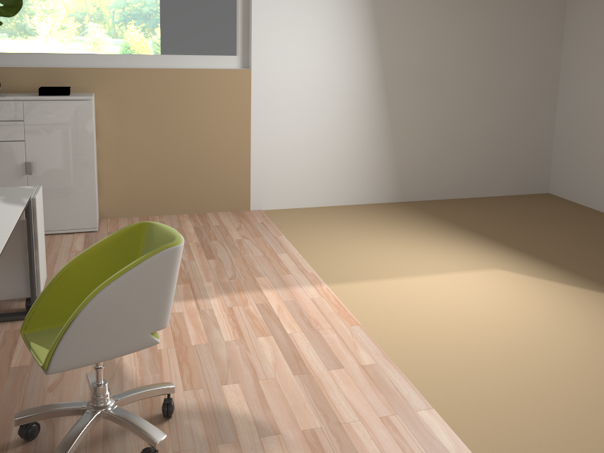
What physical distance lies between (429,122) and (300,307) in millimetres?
3031

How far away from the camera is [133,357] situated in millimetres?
3177

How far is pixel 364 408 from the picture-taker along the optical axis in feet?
9.16

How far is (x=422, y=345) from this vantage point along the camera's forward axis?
335 cm

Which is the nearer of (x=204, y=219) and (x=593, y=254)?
(x=593, y=254)

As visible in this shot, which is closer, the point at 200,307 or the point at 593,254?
the point at 200,307

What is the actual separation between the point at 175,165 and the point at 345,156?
1603 mm

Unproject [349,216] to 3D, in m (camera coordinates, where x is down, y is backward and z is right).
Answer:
(-0.10, -5.69, 0.43)

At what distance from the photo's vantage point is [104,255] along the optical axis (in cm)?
252

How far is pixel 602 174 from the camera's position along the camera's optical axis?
5951 mm

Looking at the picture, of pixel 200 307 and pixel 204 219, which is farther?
pixel 204 219

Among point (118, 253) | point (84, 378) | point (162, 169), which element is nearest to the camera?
point (118, 253)

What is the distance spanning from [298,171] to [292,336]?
104 inches

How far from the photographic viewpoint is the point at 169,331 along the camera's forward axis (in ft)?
11.3

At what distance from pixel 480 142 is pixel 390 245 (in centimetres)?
205

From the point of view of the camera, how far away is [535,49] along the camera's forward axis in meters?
6.18

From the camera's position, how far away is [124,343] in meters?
2.31

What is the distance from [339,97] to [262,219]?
4.43 feet

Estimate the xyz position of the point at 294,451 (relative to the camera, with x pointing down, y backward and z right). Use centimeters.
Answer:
(86, -252, -3)

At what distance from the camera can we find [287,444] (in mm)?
2551

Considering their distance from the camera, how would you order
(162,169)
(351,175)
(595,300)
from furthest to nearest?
(351,175), (162,169), (595,300)

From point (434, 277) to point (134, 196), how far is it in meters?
2.71

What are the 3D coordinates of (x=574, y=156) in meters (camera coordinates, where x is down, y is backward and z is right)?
(-0.71, -6.28, 2.78)
